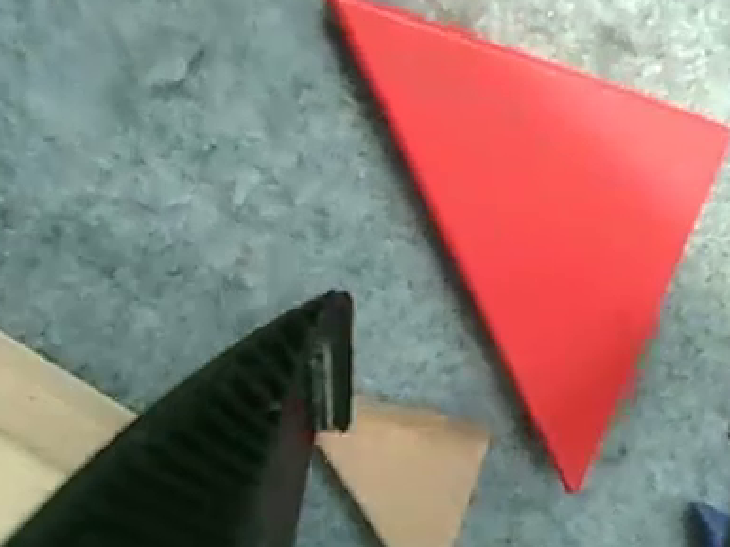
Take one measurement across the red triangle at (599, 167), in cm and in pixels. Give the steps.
Real size ≈ 4.6 cm
Edge pixels: (447, 242), (702, 117)
Size in pixels = √((702 − 447)² + (242 − 117)²) = 284 px
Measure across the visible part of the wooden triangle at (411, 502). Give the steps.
Real size ≈ 2.3 cm
Edge pixels: (338, 478), (462, 519)
Size in pixels = √((462 − 338)² + (519 − 478)²) = 131 px
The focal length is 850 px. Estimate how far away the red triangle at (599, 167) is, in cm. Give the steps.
Distance = focal length × real size / size in pixels = 850 × 4.6 / 284 = 13.8 cm
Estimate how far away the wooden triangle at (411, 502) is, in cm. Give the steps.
Distance = focal length × real size / size in pixels = 850 × 2.3 / 131 = 14.9 cm
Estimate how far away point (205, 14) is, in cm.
13.5
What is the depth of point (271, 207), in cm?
14.4
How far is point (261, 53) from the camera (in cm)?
13.7
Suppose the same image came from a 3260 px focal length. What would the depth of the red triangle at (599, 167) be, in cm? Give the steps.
Distance = focal length × real size / size in pixels = 3260 × 4.6 / 284 = 52.8 cm
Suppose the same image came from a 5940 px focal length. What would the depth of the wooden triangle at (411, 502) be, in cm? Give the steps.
Distance = focal length × real size / size in pixels = 5940 × 2.3 / 131 = 104.3 cm
